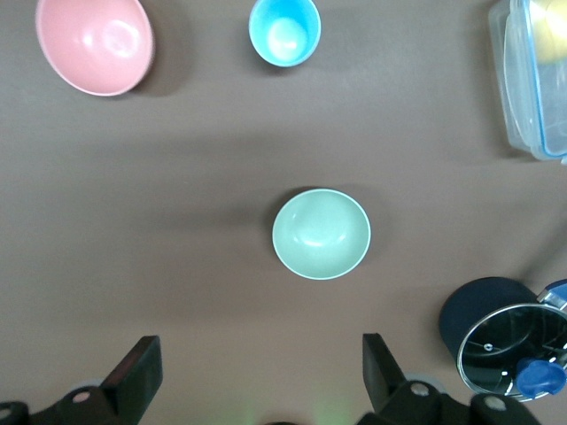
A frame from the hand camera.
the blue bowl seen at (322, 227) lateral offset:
right: 7 cm
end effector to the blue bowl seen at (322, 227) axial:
36 cm
